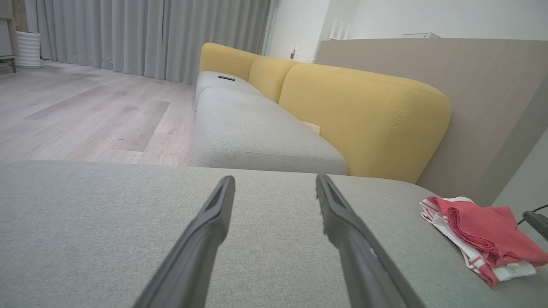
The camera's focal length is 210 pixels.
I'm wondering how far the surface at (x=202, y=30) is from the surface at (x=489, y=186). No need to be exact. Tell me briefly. The 3D distance between the surface at (x=489, y=186) and the surface at (x=202, y=30) comes to 375 centimeters.
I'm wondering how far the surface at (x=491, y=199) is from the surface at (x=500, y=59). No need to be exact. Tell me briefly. The 3D distance between the surface at (x=500, y=59) and the surface at (x=491, y=199) comes to 55 centimeters.
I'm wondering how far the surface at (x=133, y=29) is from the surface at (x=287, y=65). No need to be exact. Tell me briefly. The 3D distance between the surface at (x=287, y=65) and the surface at (x=133, y=29) comes to 268 centimeters.
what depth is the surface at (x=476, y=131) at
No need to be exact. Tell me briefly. From where the picture was taken, the surface at (x=476, y=131) is about 73 centimeters away.
